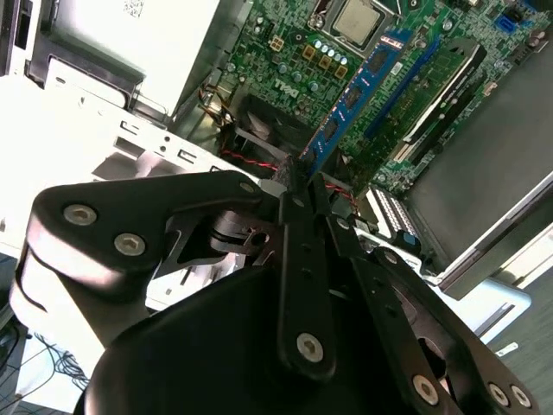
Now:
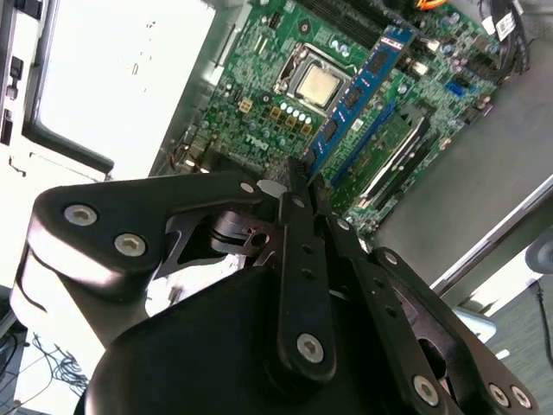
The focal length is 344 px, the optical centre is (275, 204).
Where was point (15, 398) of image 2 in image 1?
[17, 391]
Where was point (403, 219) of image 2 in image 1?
[442, 173]
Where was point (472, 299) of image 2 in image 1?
[505, 270]
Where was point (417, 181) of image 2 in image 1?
[457, 133]
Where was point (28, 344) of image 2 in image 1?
[30, 336]
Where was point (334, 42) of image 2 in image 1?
out of view
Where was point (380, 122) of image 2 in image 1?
[423, 62]
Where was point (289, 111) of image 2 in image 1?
[323, 50]
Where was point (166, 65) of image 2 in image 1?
out of view
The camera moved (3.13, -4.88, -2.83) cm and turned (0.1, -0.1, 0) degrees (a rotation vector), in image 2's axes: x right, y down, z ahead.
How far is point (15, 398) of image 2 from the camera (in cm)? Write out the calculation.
Match in image 1: (17, 391)
Lens distortion: small
Without the rotation = (17, 391) rotated by (-0.1, 0.1, 0) degrees = (18, 392)
Shift in y = 392 - 398 = -6 px, too small to triangulate
Depth by eye ≈ 192.0 cm
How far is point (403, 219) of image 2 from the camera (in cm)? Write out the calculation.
Match in image 1: (442, 173)
Lens distortion: small
Without the rotation = (442, 173) rotated by (-0.1, 0.1, 0) degrees = (443, 174)
Shift in y = 174 - 219 = -45 px
Pixels from centre = 174 - 204 = -30 px
Depth = (focal length × move down - pixels from centre × move ahead) / shift = (344 × (-4.88) - (-30) × (-2.83)) / (-45) = (-1678.72 - 84.9) / (-45) = -1763.62 / (-45) = 39.2 cm
